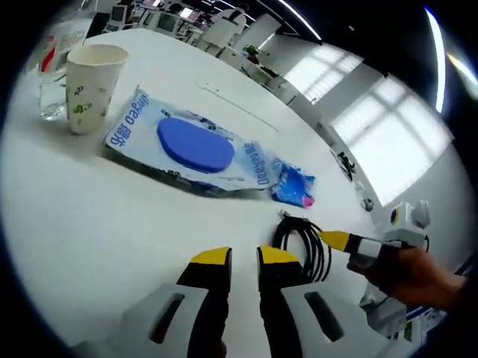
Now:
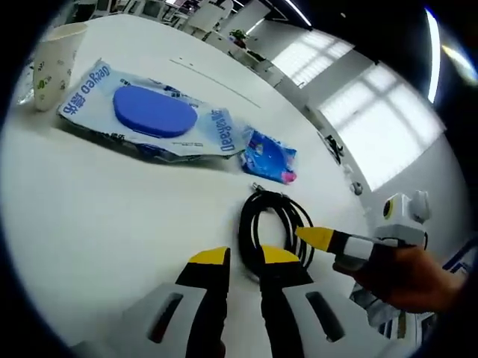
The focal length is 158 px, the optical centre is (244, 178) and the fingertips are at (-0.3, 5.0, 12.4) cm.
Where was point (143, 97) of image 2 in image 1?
[185, 130]
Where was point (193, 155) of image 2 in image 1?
[237, 189]
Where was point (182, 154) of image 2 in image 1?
[229, 189]
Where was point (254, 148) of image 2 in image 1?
[280, 178]
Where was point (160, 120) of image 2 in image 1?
[205, 155]
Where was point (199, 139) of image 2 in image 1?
[239, 173]
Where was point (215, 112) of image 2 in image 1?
[247, 145]
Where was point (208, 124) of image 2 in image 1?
[243, 157]
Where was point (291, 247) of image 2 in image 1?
[310, 264]
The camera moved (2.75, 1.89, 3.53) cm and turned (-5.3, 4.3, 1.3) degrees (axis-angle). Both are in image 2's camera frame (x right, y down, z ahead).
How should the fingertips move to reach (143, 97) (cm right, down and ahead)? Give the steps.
Match in image 1: (185, 130)
Lens distortion: too large to triangulate
Depth ~ 13.6 cm
Right of the camera ~ -11.6 cm
Down from the camera ~ -9.2 cm
Offset = (right, down, depth) - fingertips = (-11.6, -9.2, 13.6) - (-0.3, 5.0, 12.4) = (-11.3, -14.2, 1.2) cm
Between the fingers? no
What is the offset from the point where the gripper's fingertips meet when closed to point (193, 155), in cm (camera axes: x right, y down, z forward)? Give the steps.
Match in image 1: (237, 189)
Lens distortion: too large to triangulate
Depth ~ 14.6 cm
Right of the camera ~ -4.9 cm
Down from the camera ~ -2.2 cm
Offset = (right, down, depth) - fingertips = (-4.9, -2.2, 14.6) - (-0.3, 5.0, 12.4) = (-4.6, -7.2, 2.2) cm
Between the fingers? no
